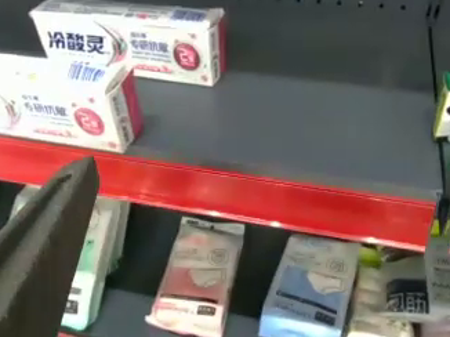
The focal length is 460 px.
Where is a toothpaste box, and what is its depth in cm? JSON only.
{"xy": [162, 37], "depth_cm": 43.6}
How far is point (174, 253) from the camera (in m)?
0.784
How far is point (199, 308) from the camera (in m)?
0.710
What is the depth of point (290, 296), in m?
0.707
